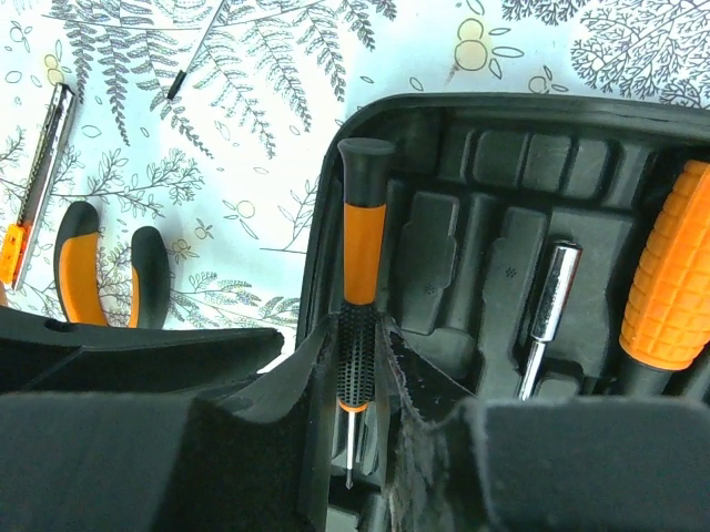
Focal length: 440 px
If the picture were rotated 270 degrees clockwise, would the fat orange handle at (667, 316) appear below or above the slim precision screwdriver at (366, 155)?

Above.

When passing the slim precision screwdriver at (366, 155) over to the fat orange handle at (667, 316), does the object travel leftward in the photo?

No.

